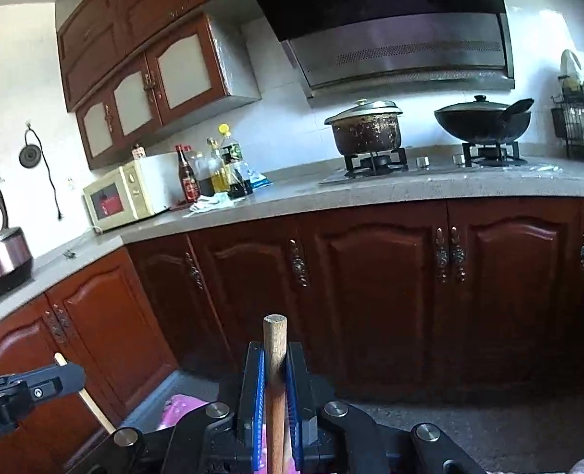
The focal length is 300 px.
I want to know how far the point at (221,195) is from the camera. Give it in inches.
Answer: 42.9 in
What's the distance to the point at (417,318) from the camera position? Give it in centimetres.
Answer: 76.6 cm
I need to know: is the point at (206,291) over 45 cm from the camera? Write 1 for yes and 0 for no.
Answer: 1
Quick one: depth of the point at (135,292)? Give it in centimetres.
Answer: 114.2 cm
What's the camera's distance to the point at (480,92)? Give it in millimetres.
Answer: 916 mm
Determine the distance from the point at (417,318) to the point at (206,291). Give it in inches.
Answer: 28.4 in
